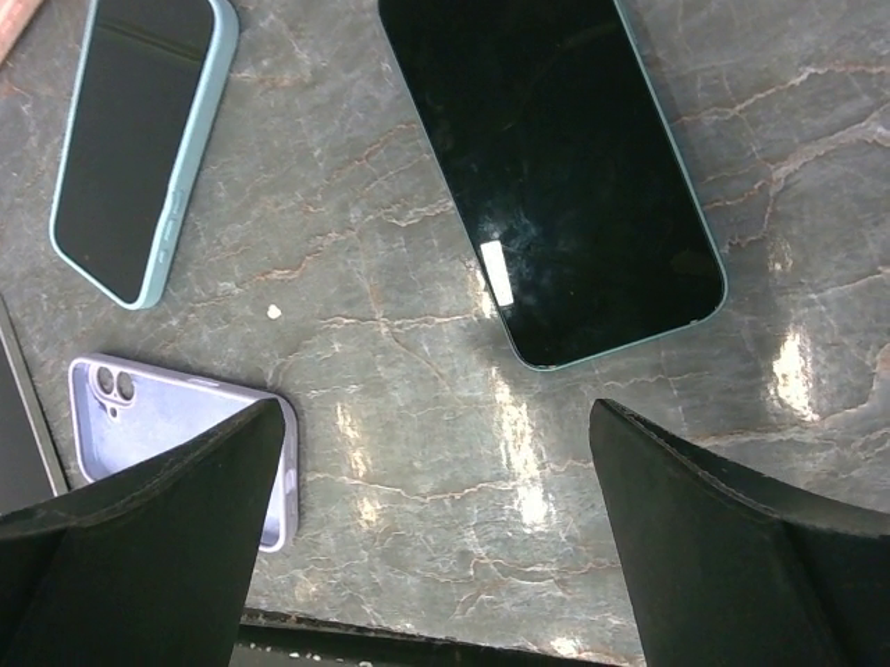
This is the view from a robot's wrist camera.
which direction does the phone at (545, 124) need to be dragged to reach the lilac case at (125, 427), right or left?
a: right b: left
b

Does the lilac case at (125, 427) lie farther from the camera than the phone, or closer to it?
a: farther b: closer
a

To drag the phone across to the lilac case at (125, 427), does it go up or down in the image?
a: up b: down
b

